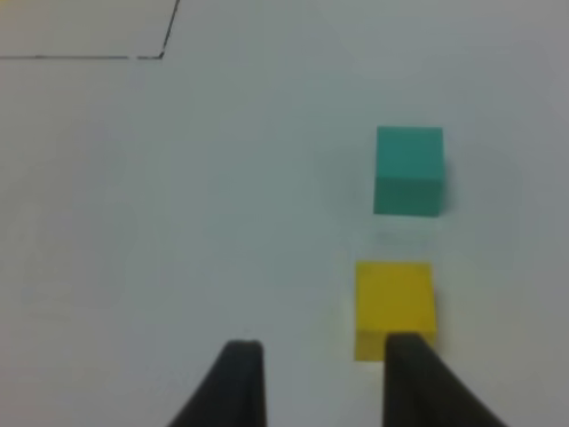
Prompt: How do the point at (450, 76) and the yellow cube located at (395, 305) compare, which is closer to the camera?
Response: the yellow cube located at (395, 305)

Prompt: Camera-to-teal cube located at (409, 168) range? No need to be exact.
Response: roughly 408 millimeters

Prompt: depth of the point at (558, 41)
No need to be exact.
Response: roughly 521 millimeters

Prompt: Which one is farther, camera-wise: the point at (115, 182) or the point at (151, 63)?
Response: the point at (151, 63)

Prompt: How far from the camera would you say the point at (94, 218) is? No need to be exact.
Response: roughly 444 millimeters

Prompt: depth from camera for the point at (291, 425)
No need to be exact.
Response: roughly 358 millimeters

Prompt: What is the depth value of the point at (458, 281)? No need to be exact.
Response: roughly 402 millimeters

